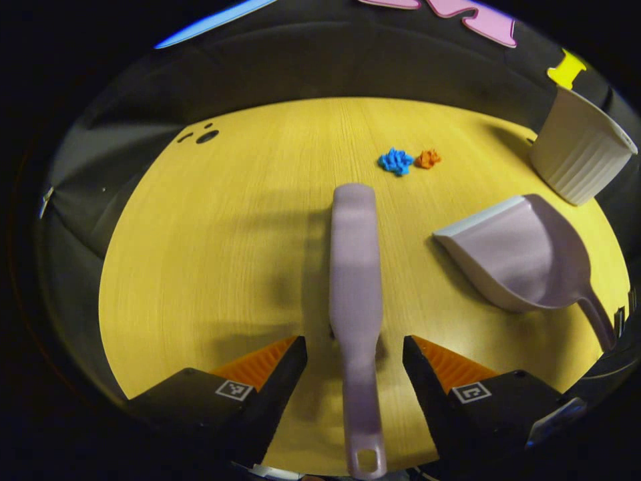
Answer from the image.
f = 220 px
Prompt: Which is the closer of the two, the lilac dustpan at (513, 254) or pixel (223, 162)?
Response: The lilac dustpan at (513, 254)

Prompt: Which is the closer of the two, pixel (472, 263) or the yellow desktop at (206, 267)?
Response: Pixel (472, 263)

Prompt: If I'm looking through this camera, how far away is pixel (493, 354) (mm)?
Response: 131 mm

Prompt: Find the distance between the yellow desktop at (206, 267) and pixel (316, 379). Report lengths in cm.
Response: 16.8 cm

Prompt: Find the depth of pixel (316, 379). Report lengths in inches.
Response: 5.8 in

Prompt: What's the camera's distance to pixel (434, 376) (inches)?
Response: 2.8 in

